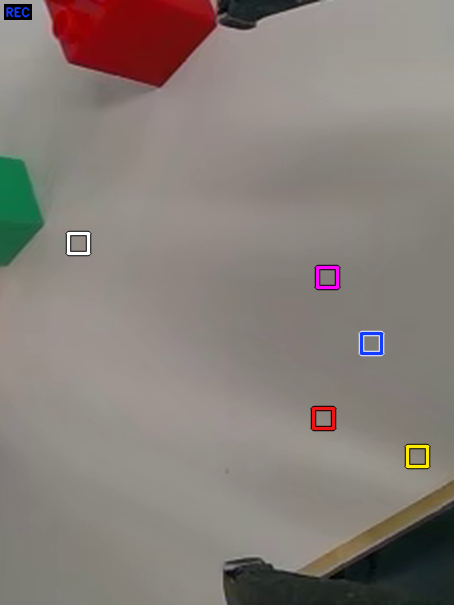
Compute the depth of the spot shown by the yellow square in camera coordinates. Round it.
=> 20 centimeters
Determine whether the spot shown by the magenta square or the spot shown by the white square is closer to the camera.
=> The spot shown by the magenta square
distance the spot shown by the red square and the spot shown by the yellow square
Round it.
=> 3 centimeters
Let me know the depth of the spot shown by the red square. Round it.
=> 22 centimeters
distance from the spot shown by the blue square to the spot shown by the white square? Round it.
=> 13 centimeters
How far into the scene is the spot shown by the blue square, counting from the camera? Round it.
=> 21 centimeters
